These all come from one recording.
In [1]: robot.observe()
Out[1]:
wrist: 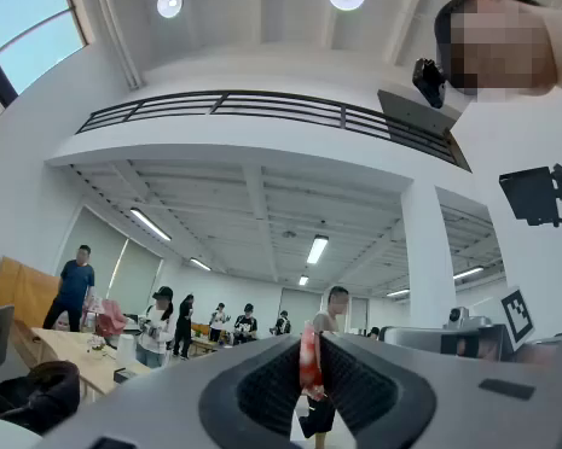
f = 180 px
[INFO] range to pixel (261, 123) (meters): 1.55
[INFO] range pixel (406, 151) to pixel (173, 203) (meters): 3.38
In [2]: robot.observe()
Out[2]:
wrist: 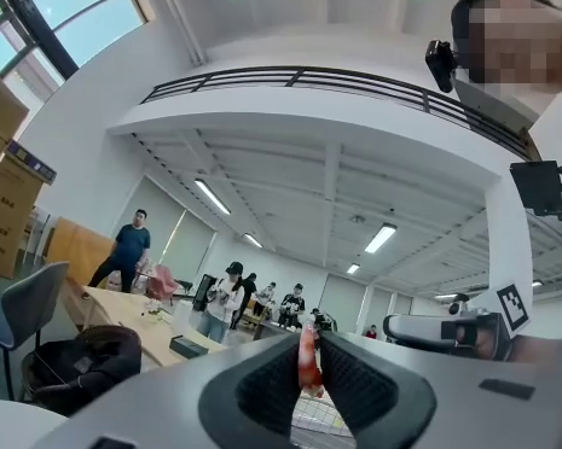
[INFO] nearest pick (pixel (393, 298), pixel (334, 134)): pixel (334, 134)
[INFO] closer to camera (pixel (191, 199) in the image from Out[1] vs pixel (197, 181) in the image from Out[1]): pixel (197, 181) in the image from Out[1]
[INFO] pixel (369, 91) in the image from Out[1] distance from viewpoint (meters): 2.64
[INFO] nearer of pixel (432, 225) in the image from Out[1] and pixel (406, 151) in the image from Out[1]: pixel (432, 225) in the image from Out[1]
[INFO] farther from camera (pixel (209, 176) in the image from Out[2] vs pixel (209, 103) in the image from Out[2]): pixel (209, 176) in the image from Out[2]
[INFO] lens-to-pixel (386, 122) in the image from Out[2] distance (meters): 1.15
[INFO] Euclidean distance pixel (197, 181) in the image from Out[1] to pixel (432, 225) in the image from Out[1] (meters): 2.58
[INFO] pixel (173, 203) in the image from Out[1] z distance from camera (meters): 2.96
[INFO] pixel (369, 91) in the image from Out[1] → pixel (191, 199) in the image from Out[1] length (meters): 3.51
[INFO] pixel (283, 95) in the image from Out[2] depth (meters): 1.50
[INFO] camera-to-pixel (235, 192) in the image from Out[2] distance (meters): 3.49
